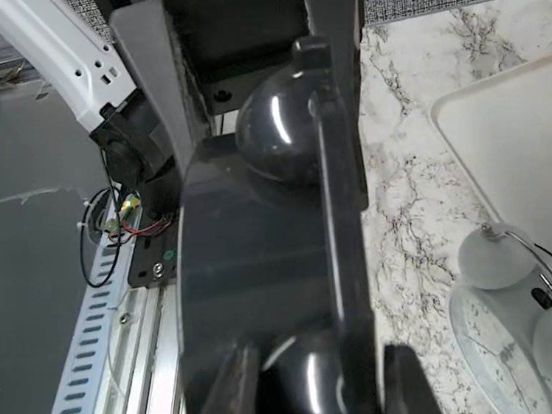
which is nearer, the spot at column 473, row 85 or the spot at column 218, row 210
the spot at column 218, row 210

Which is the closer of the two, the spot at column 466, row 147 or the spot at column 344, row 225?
the spot at column 344, row 225

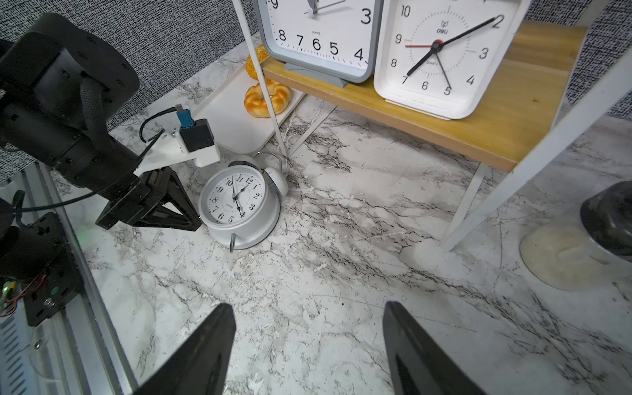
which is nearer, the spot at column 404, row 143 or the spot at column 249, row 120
the spot at column 404, row 143

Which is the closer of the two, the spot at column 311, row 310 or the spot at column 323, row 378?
the spot at column 323, row 378

